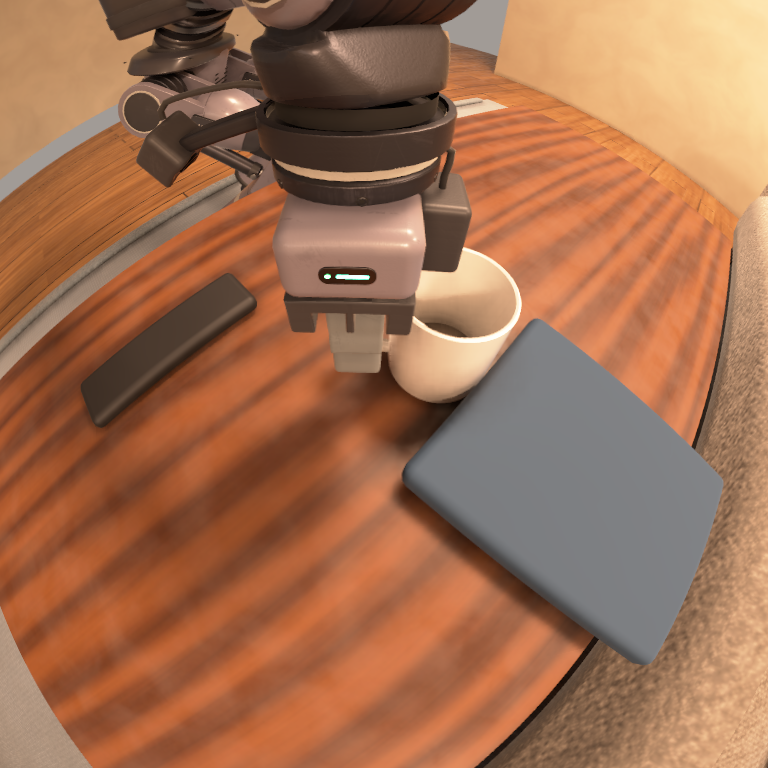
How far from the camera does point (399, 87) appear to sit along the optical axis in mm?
81

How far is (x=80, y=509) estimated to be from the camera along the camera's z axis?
23.6cm

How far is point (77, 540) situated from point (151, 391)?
158mm

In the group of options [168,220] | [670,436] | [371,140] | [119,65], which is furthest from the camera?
[119,65]

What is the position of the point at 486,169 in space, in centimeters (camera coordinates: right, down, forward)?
(16.3, -34.1, 50.2)

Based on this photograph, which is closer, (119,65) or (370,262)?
(370,262)

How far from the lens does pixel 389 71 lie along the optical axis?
0.077 meters

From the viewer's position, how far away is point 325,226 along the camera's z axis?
0.105 metres

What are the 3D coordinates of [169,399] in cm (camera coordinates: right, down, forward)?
(-19.3, 1.4, 29.3)

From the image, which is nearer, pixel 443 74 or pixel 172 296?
pixel 443 74

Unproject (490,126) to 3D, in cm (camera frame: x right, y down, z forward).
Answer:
(21.8, -52.7, 60.5)

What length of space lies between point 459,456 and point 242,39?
434.7cm

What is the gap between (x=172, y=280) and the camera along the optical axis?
1.185 feet

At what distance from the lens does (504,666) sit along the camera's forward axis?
0.671ft

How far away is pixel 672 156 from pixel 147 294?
3076mm

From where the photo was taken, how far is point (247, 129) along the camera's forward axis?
0.109 meters

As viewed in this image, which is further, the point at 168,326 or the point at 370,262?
the point at 168,326

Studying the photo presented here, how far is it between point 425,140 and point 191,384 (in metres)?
0.289

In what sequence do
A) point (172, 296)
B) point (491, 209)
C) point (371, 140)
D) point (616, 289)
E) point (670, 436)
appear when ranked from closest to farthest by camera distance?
point (371, 140), point (670, 436), point (172, 296), point (616, 289), point (491, 209)

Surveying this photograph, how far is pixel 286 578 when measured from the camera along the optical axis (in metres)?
0.233

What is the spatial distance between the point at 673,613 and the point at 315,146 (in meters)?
0.371

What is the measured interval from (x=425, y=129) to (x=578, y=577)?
0.274 meters

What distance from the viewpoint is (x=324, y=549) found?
245 millimetres
